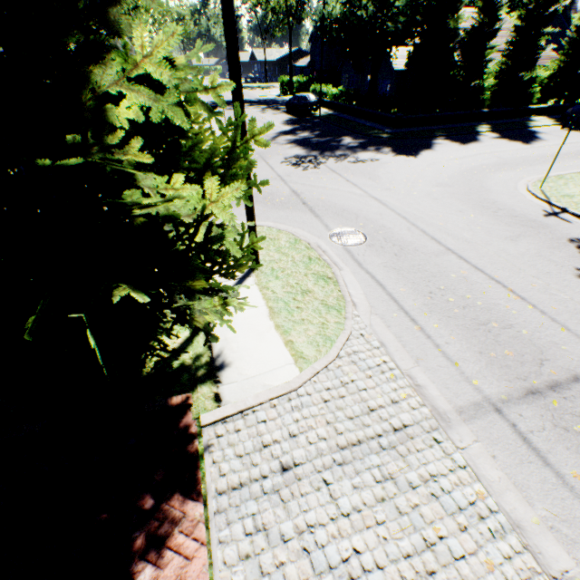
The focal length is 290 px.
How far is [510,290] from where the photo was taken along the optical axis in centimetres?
666

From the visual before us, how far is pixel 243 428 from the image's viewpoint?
168 inches

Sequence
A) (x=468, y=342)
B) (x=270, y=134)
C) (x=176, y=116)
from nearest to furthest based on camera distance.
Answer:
(x=176, y=116) < (x=468, y=342) < (x=270, y=134)

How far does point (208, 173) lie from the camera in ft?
11.2

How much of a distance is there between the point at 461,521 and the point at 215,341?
3578 millimetres

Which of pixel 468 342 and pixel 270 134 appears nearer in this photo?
pixel 468 342

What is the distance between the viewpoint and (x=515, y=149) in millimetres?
16797

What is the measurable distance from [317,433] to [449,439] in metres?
1.85

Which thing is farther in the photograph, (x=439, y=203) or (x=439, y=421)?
(x=439, y=203)

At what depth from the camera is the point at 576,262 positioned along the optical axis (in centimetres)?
755

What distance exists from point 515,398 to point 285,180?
11.4 meters

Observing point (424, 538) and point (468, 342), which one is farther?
point (468, 342)

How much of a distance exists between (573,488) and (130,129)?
21.7 ft

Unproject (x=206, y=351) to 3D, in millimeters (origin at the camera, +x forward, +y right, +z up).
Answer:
(5332, -1541, -1125)

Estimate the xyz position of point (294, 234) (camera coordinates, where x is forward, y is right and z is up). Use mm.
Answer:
(8852, 124, 1701)

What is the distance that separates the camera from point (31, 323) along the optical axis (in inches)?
75.7

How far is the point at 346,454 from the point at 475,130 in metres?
24.8

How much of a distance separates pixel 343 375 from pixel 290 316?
168 centimetres

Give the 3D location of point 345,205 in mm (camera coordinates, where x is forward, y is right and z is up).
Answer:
(10742, 2065, 3139)

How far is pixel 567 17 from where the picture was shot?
42438 millimetres

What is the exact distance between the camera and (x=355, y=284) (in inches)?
274

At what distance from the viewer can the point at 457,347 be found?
5.38m

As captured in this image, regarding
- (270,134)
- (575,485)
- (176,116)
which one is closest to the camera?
(176,116)
